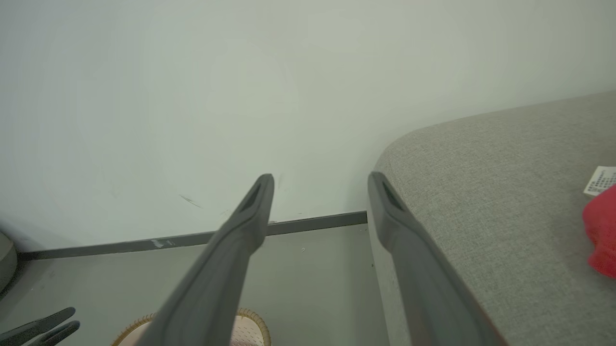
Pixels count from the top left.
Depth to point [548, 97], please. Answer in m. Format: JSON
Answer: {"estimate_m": 0.406}
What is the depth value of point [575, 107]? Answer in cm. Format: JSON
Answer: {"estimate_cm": 26.3}
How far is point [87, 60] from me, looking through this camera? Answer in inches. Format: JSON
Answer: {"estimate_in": 15.8}
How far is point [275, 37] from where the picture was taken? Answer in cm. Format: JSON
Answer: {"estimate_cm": 37.2}
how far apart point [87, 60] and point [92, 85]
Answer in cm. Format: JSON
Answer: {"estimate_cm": 4.8}
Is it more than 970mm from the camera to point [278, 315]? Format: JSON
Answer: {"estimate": false}
